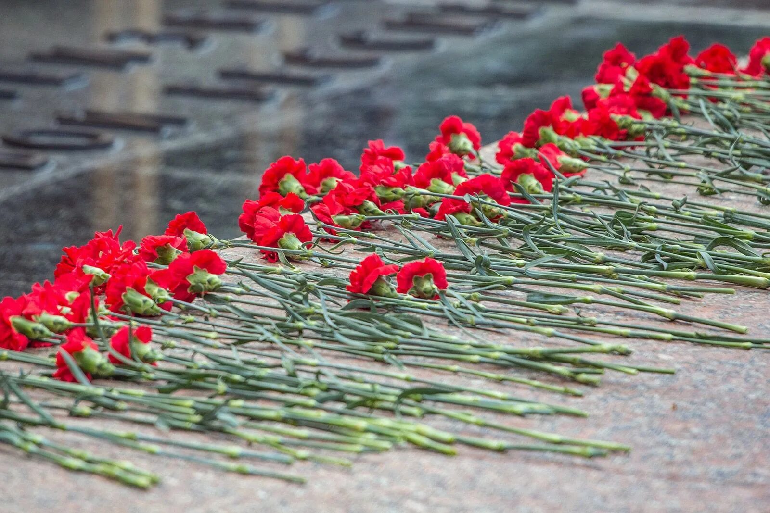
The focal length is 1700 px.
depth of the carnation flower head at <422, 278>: 2.06 metres
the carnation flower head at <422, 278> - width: 0.06 metres
